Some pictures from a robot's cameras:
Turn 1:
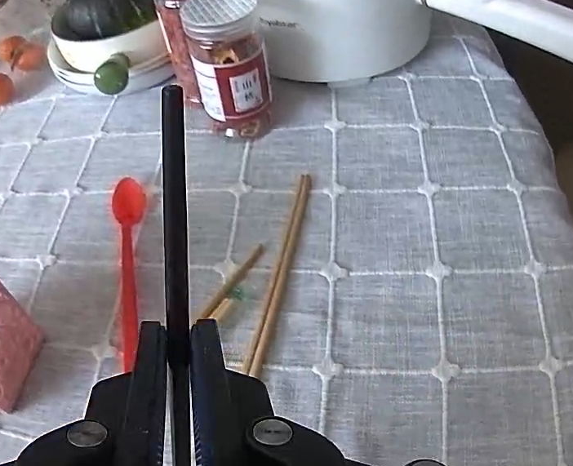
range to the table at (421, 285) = 32 cm.
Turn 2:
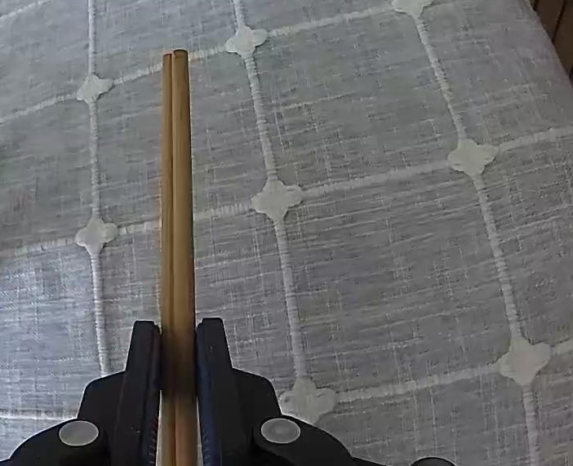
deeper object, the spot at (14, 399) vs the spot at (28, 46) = The spot at (28, 46).
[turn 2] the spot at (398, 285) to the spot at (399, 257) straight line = 1 cm.
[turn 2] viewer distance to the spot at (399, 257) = 16 cm.
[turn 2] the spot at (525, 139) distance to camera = 16 cm.
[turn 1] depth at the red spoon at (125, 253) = 34 cm.
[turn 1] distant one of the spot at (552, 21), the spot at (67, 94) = The spot at (67, 94).
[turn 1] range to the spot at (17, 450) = 26 cm.
